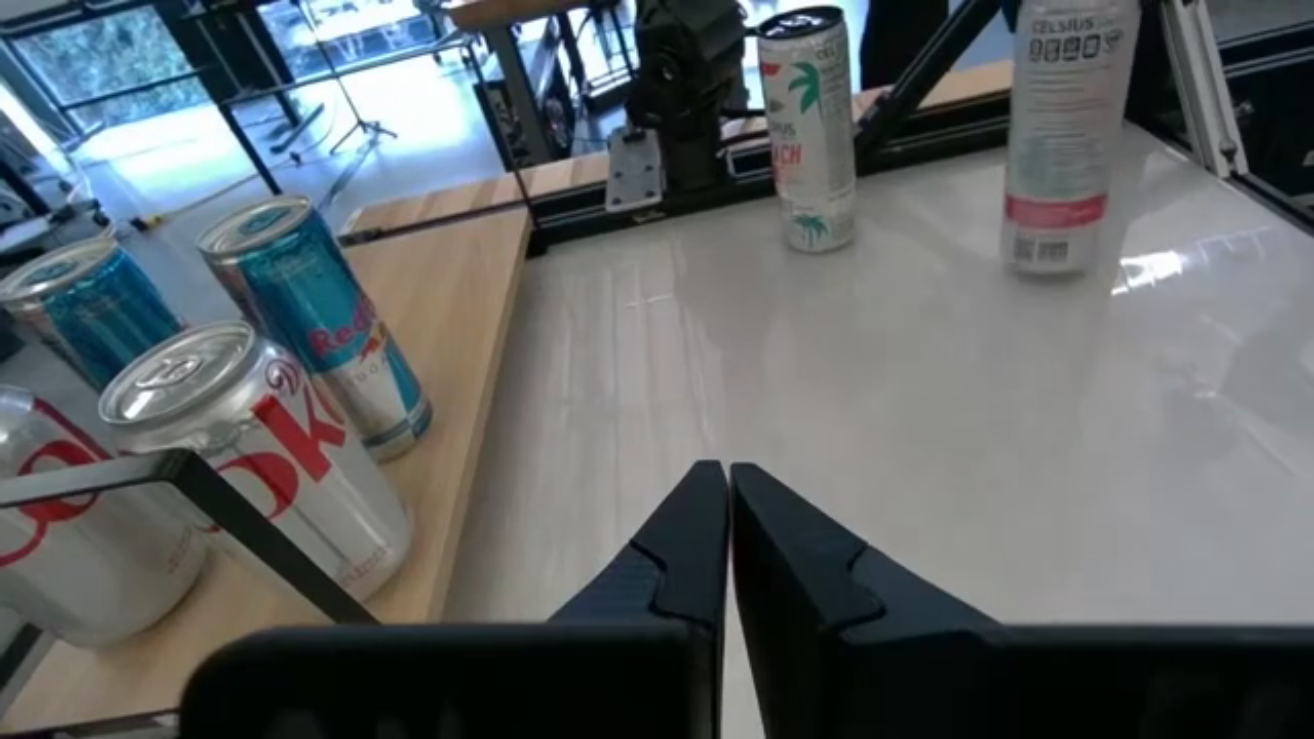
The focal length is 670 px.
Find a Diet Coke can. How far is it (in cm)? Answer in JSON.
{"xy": [216, 397], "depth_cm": 22.4}
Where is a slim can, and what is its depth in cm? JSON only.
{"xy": [79, 294], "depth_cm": 30.0}
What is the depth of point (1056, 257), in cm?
40.3
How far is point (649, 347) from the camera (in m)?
0.459
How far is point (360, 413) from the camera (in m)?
0.336
